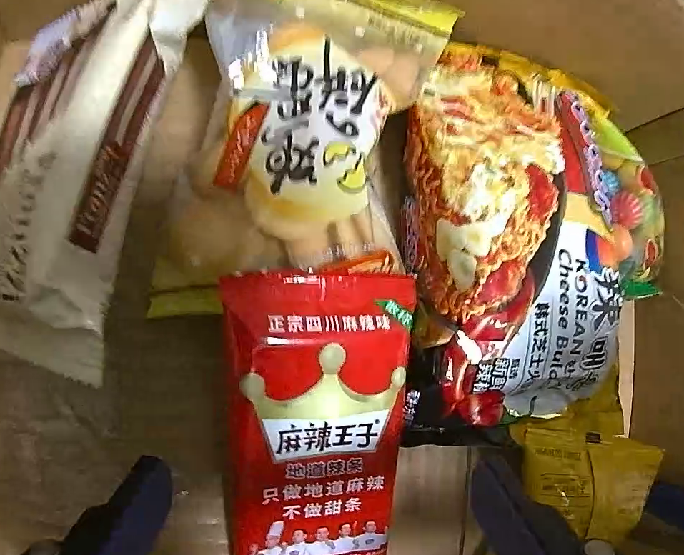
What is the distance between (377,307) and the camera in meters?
0.117

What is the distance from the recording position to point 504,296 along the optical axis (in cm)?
12.4

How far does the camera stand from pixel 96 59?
99 mm

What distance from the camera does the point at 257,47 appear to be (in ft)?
0.329

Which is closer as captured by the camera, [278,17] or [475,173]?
[278,17]

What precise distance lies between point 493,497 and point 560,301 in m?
0.067

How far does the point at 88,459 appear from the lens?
0.112 meters

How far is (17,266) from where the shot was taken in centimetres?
8.7

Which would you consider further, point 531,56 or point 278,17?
point 531,56

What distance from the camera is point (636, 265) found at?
152 mm

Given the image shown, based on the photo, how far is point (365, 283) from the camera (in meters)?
0.116

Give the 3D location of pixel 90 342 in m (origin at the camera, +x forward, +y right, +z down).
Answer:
(0.098, -0.064, 0.015)

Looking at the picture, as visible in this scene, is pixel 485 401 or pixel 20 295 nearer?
pixel 20 295

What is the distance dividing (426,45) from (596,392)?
0.138 m

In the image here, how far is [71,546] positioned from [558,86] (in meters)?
0.211

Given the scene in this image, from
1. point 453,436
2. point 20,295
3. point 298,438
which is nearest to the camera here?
point 20,295

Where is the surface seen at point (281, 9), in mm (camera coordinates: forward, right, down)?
(104, -15, -74)

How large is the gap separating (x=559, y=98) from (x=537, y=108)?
1.6cm

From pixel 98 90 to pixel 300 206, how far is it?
0.215ft

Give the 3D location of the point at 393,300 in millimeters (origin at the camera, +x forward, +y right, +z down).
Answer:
(119, 14, 6)

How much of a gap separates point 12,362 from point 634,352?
273 millimetres

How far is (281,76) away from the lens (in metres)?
0.101

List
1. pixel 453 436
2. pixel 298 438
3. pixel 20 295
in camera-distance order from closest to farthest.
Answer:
pixel 20 295, pixel 298 438, pixel 453 436
